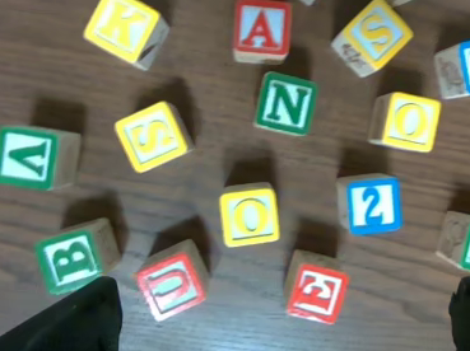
1. If the green-edged cube at (x=287, y=99) is towed to the left on screen, is it being pulled toward the yellow block at (x=122, y=22)?
Yes
2. If the items were listed from top to bottom as they appear in the image, would the green-edged cube at (x=287, y=99) come after the yellow block at (x=122, y=22)?
Yes
3. Which side of the yellow block at (x=122, y=22) do I nudge, left or right, so it ends up closer to the middle of the image?
Left
